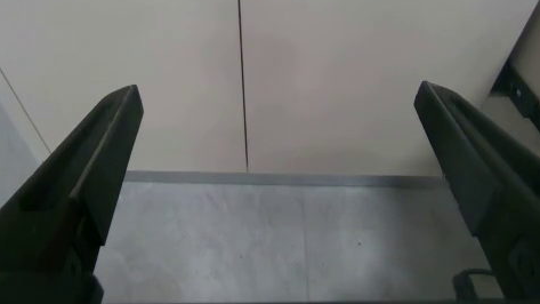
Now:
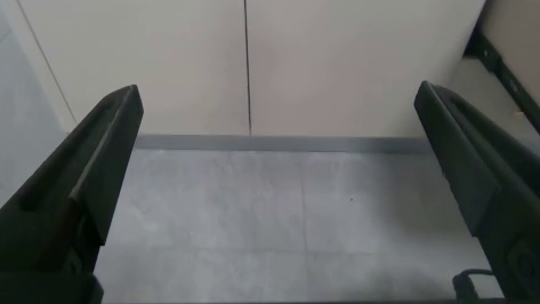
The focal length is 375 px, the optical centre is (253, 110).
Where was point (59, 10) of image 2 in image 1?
[26, 42]
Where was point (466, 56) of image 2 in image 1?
[495, 92]
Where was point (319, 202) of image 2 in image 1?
[323, 247]
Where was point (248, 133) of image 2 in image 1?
[245, 169]
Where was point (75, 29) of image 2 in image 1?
[46, 62]
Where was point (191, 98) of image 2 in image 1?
[180, 135]
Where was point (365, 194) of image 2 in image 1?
[374, 237]
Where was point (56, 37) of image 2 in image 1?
[24, 70]
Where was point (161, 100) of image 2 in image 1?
[147, 136]
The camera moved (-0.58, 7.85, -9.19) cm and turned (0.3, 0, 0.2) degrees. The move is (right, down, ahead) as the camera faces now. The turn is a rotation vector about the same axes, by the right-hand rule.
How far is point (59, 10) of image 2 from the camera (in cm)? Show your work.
In image 1: (26, 42)
Lens distortion: small
Corrected for the turn = (26, 42) rotated by (-0.3, 0, -0.2) degrees = (26, 45)
Shift in y = 45 - 10 = 35 px
Pixels from centre = 45 - 110 = -65 px
Depth = (focal length * move down - pixels from centre * move ahead) / shift = (375 * 7.85 - (-65) * (-9.19)) / 35 = (2943.75 - 597.35) / 35 = 2346.4 / 35 = 67.0 cm
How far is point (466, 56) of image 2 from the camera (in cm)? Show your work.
In image 1: (495, 92)
Lens distortion: small
Corrected for the turn = (495, 92) rotated by (-0.3, 0, -0.2) degrees = (495, 93)
Shift in y = 93 - 56 = 37 px
Pixels from centre = 93 - 110 = -17 px
Depth = (focal length * move down - pixels from centre * move ahead) / shift = (375 * 7.85 - (-17) * (-9.19)) / 37 = (2943.75 - 156.23) / 37 = 2787.52 / 37 = 75.3 cm
